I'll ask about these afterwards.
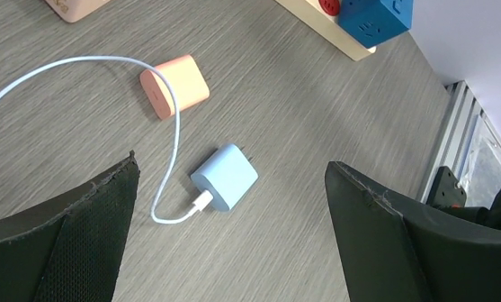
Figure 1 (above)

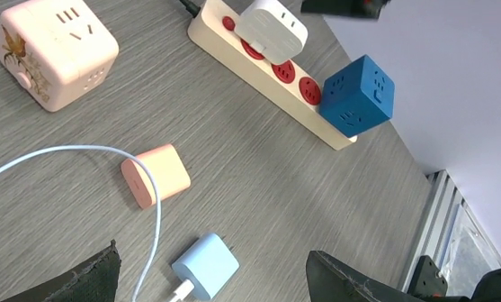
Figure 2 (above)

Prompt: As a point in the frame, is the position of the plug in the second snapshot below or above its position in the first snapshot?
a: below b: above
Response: a

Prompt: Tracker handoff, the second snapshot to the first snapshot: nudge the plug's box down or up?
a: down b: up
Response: b

